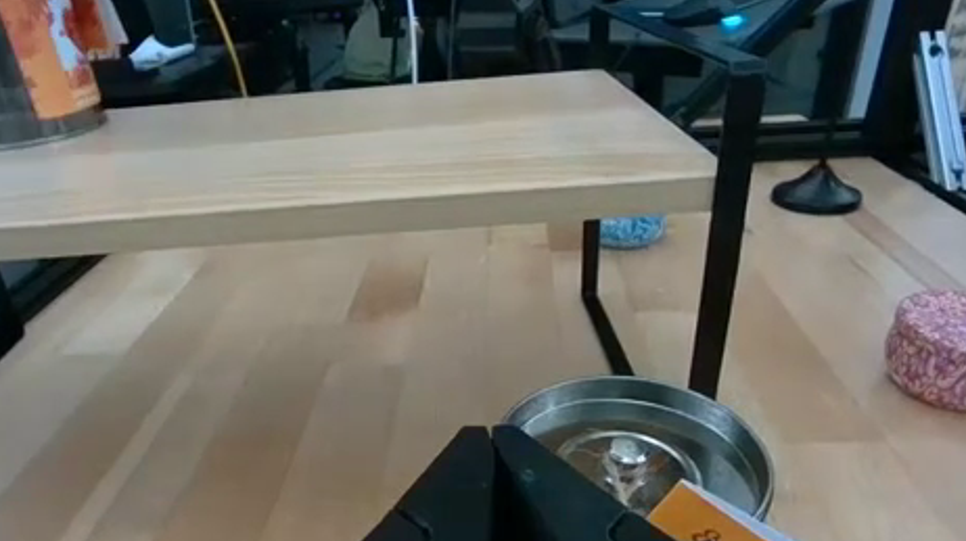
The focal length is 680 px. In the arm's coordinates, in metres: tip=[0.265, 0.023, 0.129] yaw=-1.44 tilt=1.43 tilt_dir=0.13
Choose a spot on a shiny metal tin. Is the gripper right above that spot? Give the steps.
Shiny metal tin: pixel (636, 445)
Where the gripper would land: below the image
Offset right in the image ≈ 0.052 m
Offset up in the image ≈ 0.078 m
Image right, in the arm's axes = (cos(yaw), sin(yaw)) = (cos(-1.44), sin(-1.44)) = (0.130, -0.991)
Image up, in the arm's axes = (-sin(yaw), cos(yaw)) = (0.991, 0.130)
Move = offset right * image right + offset up * image up = 0.052 * (0.130, -0.991) + 0.078 * (0.991, 0.130) = (0.084, -0.041) m
Goal = tip + move = (0.265, 0.023) + (0.084, -0.041) = (0.349, -0.018) m
Length of the move = sqrt(0.084^2 + (-0.041)^2) = 0.093 m
Lined up (within 0.02 m)? 0.093 >= 0.02, so no
